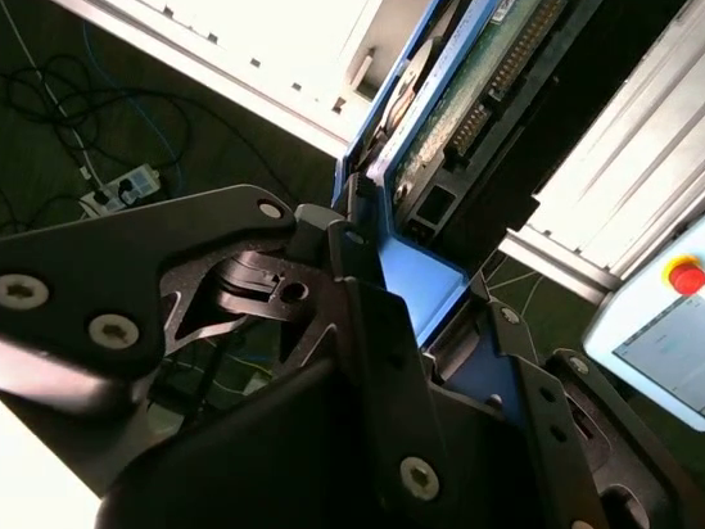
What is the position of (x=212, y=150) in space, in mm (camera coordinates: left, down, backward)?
(369, -300, -1355)

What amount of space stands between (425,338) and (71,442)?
0.310 ft

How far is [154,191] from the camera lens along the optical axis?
1.404 meters

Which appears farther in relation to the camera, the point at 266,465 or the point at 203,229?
the point at 203,229

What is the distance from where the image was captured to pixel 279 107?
459mm

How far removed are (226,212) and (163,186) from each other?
4.644ft

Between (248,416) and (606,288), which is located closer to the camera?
(248,416)

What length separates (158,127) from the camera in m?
1.335

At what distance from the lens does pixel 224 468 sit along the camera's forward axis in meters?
0.062

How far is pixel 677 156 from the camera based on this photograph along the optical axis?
0.457 m

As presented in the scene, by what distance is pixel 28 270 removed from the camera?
0.229ft

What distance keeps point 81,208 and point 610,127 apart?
1.414m

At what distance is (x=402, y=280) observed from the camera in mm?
136

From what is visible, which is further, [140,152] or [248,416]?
[140,152]

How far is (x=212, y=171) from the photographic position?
138.2 centimetres

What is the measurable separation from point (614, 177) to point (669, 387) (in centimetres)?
25.5

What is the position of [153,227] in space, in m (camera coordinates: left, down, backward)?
(0.034, -0.006, -0.089)

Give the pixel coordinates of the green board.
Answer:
[474, 85]
